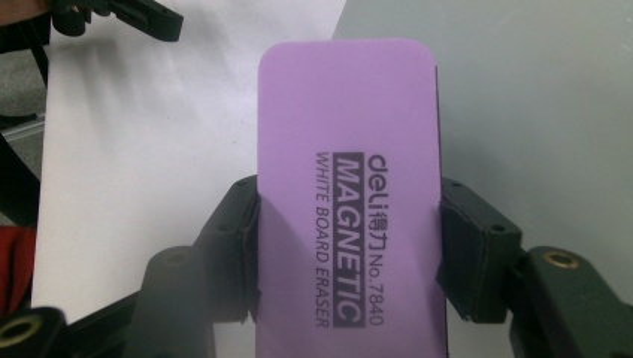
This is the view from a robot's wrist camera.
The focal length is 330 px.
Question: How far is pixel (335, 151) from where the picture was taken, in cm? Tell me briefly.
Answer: Seen from the camera, pixel (335, 151) lies at a depth of 8.8 cm.

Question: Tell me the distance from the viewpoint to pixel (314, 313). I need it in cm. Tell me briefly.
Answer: Along the camera's viewing axis, pixel (314, 313) is 8.5 cm out.

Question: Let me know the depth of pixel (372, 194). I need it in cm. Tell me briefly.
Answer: The range from the camera to pixel (372, 194) is 8.7 cm.

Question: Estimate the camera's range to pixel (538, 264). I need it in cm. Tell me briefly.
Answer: Pixel (538, 264) appears at a camera distance of 6.3 cm.

